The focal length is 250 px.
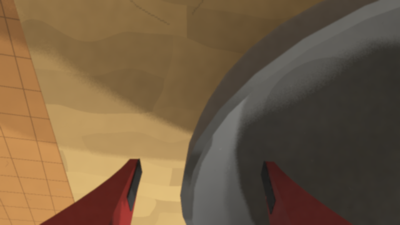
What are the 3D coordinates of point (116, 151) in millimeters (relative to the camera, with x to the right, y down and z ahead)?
(-56, 26, 164)

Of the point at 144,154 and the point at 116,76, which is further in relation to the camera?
the point at 144,154

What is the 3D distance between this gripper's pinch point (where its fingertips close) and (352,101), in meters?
0.095

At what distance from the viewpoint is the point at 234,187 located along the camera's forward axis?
14.3cm

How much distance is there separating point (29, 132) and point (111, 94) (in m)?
0.062

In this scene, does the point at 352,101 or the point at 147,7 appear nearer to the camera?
the point at 147,7

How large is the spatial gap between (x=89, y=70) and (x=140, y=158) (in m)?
0.068

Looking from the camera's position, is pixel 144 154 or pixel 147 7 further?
pixel 144 154

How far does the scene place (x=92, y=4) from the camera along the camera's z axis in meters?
0.110

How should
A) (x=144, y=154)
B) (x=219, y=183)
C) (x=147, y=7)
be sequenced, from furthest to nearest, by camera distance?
(x=144, y=154) > (x=219, y=183) > (x=147, y=7)

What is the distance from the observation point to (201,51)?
0.124m

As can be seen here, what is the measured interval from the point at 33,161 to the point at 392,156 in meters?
0.229

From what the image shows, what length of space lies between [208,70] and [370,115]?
0.325ft

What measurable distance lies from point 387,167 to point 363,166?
12 mm

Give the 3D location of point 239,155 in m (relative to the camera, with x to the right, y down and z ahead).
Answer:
(0.024, 0.026, 0.147)

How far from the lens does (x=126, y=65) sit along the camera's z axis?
5.03 inches

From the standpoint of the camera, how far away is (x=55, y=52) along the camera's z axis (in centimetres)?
12.3

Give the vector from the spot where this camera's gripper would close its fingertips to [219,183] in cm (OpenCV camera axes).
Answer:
(1.0, 1.3, 1.7)

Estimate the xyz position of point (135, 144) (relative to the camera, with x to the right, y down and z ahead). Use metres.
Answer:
(-0.042, 0.021, 0.160)

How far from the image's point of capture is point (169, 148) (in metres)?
0.163

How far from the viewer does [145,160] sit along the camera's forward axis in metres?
0.169

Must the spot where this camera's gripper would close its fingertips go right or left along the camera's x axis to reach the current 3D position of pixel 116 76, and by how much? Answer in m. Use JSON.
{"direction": "left", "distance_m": 0.045}

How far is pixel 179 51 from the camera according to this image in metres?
0.124

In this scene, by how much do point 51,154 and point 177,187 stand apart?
0.296ft

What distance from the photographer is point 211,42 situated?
0.122m

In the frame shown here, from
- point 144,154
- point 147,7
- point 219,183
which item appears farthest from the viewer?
point 144,154
